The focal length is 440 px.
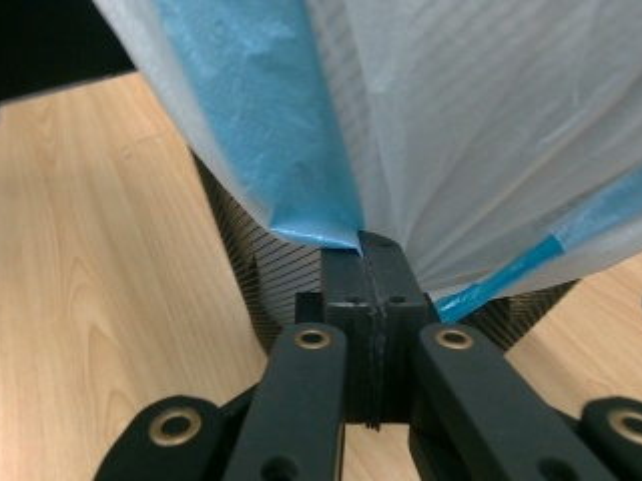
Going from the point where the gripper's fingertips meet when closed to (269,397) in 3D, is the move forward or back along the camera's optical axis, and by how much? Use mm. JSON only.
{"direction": "back", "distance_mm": 55}

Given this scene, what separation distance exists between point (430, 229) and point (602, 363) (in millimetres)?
252

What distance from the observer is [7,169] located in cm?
43.0

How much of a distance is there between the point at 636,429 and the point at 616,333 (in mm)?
313

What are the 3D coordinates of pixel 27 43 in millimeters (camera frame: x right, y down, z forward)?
(-838, -564, 1227)

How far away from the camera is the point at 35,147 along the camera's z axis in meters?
0.452

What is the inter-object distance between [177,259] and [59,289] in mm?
93

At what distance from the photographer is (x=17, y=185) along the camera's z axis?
0.416 metres

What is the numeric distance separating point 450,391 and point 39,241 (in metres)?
0.407

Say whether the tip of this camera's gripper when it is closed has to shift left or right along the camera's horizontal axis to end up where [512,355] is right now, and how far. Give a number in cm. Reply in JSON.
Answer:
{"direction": "right", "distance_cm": 12.5}

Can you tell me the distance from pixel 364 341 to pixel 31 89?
1598 mm

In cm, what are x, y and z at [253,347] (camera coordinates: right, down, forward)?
(-4.7, 7.6, 30.7)

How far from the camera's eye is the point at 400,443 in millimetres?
265

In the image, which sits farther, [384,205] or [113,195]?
[113,195]

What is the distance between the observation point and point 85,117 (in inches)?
19.16

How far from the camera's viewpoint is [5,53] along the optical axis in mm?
1217

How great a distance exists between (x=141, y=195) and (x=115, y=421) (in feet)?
0.686

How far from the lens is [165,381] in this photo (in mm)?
291

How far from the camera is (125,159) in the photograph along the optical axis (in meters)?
0.440

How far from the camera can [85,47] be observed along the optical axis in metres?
1.314

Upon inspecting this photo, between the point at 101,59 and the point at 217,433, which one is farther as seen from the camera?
the point at 101,59

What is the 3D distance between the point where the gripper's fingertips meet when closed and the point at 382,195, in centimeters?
2.3

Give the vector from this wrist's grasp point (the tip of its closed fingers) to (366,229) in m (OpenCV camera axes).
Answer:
(0.005, -0.010, 0.018)

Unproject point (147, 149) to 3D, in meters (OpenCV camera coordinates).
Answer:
(-0.180, -0.095, 0.450)

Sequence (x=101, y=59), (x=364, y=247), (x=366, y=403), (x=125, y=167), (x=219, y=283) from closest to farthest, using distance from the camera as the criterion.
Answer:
(x=366, y=403) < (x=364, y=247) < (x=219, y=283) < (x=125, y=167) < (x=101, y=59)

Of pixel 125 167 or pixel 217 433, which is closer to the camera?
pixel 217 433

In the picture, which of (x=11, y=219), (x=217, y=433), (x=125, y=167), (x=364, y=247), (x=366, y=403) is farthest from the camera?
(x=125, y=167)
